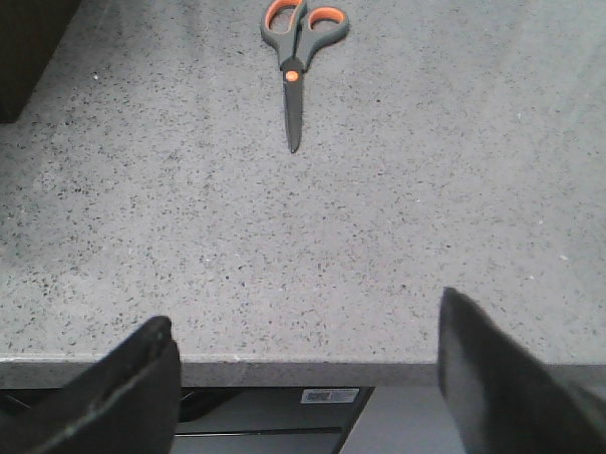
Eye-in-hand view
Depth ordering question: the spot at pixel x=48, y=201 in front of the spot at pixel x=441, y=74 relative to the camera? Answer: Yes
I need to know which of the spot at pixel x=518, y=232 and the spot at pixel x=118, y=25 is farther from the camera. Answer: The spot at pixel x=118, y=25
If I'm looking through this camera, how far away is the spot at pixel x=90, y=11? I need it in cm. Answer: 43.7 cm
